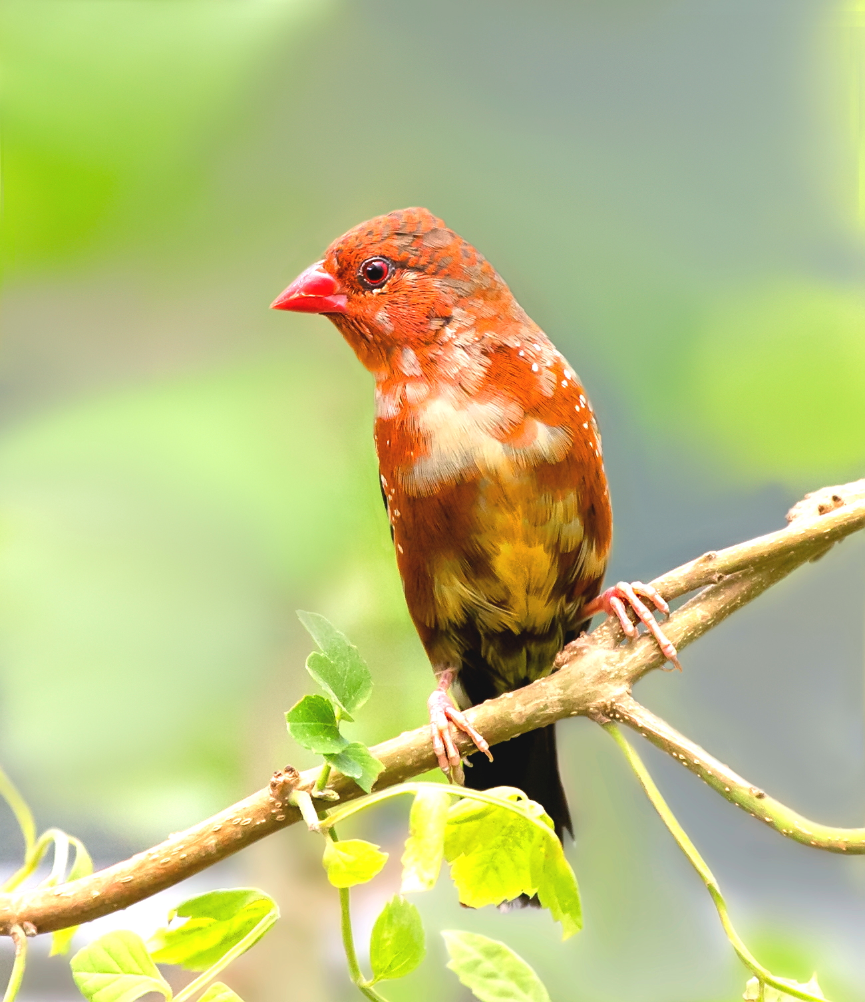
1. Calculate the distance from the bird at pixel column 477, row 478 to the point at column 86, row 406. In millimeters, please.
99
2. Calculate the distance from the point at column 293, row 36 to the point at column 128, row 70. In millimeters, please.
31
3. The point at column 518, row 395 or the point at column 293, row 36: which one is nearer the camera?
point at column 518, row 395
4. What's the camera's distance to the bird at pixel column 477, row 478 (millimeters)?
219
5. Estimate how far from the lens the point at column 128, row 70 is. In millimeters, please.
283
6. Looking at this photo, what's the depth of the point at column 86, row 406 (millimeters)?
286
